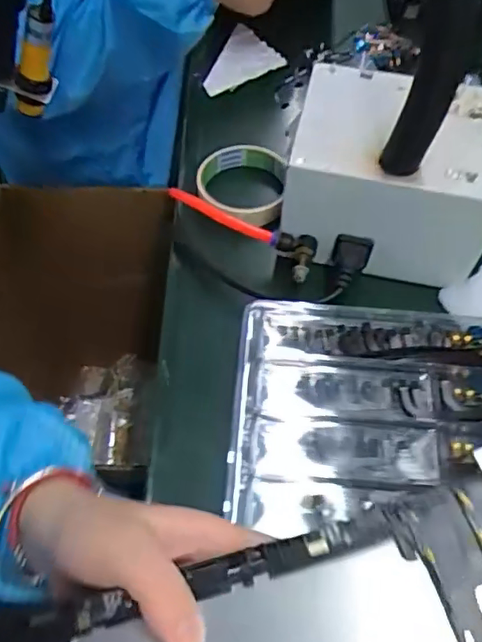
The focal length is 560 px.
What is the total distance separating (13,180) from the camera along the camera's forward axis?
0.822 m

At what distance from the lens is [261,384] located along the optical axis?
392mm

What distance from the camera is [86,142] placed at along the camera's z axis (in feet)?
2.545

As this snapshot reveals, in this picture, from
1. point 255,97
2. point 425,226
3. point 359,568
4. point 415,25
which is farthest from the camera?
point 415,25

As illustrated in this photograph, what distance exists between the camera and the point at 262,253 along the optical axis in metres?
0.490

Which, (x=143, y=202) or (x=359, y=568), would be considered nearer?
(x=359, y=568)

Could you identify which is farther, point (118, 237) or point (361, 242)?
point (118, 237)

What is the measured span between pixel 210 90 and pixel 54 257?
0.436m

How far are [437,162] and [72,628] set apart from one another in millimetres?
366

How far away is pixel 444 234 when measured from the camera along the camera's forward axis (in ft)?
1.378

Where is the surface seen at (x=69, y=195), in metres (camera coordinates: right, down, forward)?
(-0.258, -0.189, 0.835)

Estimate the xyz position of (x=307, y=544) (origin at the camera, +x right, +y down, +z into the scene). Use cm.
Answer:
(2.6, 8.7, 21.3)

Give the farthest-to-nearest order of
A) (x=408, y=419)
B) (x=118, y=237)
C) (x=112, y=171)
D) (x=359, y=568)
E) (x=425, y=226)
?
(x=118, y=237), (x=112, y=171), (x=425, y=226), (x=408, y=419), (x=359, y=568)

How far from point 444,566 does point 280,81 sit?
545mm

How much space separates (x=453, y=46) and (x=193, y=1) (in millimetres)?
348

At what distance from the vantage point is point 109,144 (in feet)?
2.522

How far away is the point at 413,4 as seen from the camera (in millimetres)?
663

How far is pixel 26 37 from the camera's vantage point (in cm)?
32.8

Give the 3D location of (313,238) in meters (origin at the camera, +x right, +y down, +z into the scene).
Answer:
(0.059, -0.067, 0.454)

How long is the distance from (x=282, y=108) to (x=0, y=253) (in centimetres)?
56.5

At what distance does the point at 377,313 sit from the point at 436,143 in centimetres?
13.0

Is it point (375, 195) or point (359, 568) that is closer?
point (359, 568)

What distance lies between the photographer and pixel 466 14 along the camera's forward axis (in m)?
0.670
